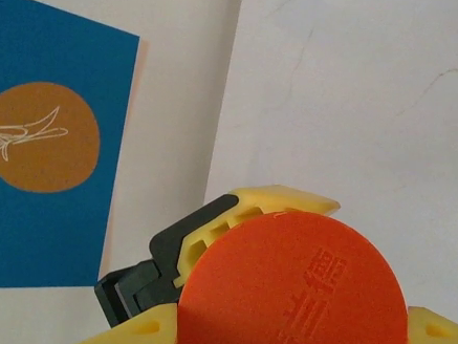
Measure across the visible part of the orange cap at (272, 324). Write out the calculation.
Real size ≈ 4.6 cm
Edges: (178, 324), (406, 324)
Size in the image = 406 - 178 = 228 px
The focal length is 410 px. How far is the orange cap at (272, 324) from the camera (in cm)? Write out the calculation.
Depth = focal length · real size / size in the image = 410 · 4.6 / 228 = 8.3 cm
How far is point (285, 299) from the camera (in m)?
0.08
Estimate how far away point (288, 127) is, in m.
0.53
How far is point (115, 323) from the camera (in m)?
0.17
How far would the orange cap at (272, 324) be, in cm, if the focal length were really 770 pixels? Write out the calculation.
Depth = focal length · real size / size in the image = 770 · 4.6 / 228 = 15.5 cm
